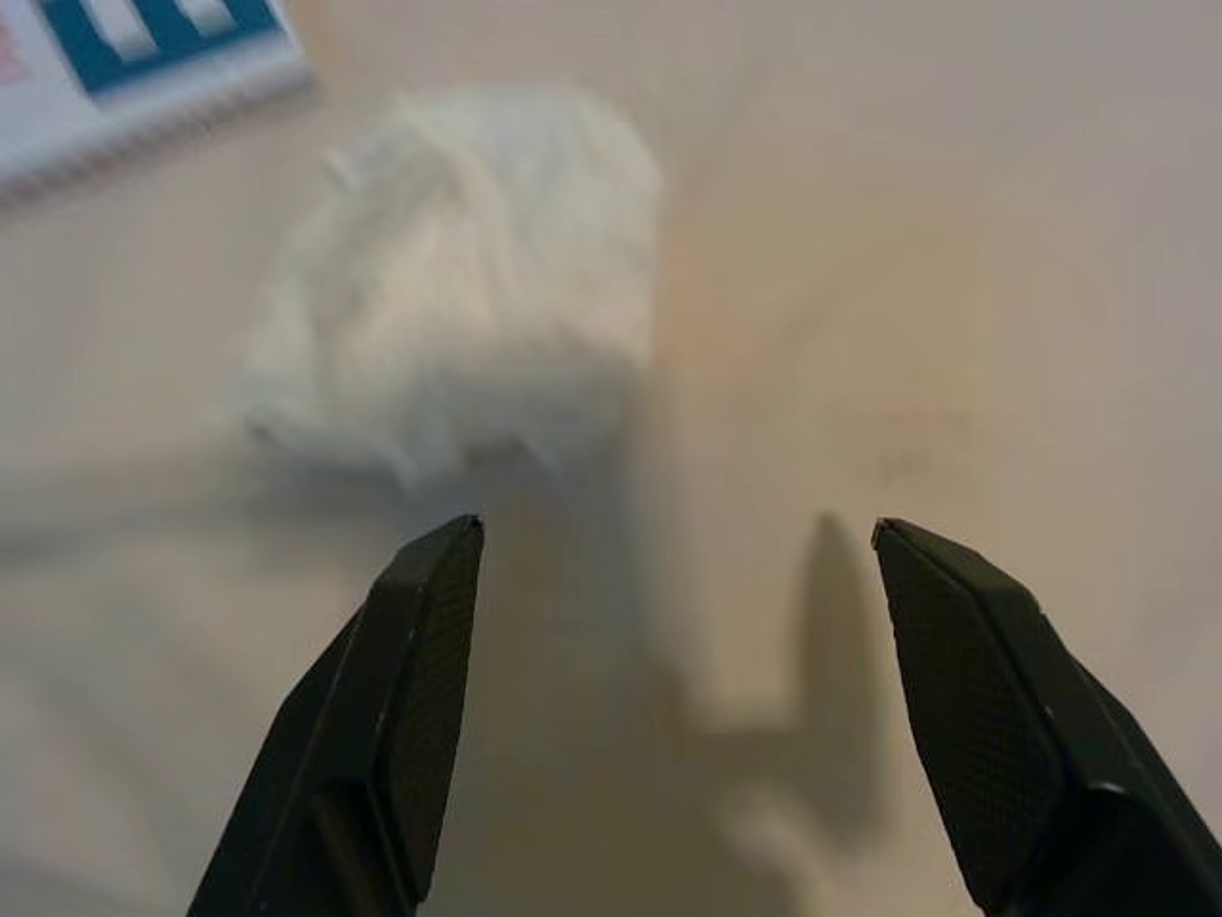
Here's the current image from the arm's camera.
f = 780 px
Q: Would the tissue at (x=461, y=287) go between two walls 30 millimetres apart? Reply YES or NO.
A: NO.
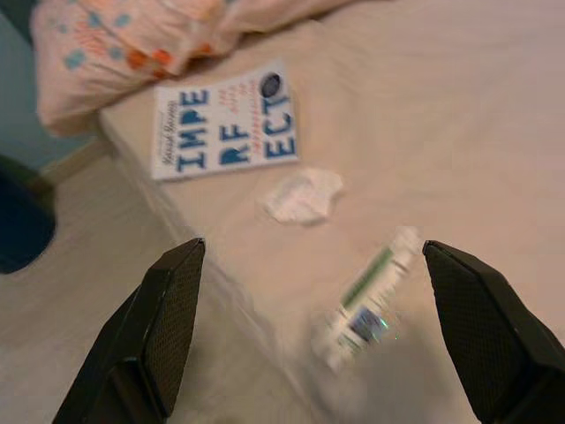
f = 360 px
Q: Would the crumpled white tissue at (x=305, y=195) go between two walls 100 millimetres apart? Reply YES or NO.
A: YES.
